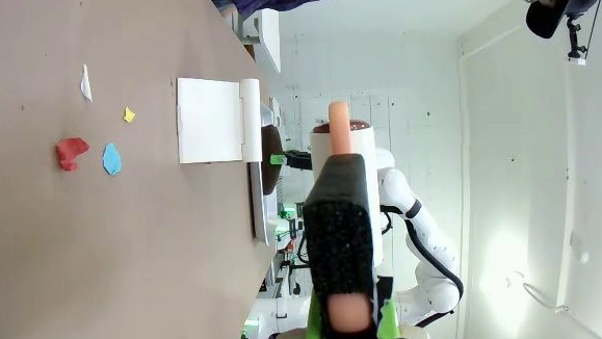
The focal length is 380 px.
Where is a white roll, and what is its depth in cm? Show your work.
Position in the image: (251, 95)
Opposite edges: (249, 79), (253, 161)
Size in the image = √((253 − 249)² + (161 − 79)²) = 82 px
True size ≈ 10.6 cm
Depth = focal length × true size ÷ size in the image = 380 × 10.6 ÷ 82 = 49.1 cm
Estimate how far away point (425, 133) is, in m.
4.17
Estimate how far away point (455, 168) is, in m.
4.16
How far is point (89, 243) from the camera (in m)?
0.23
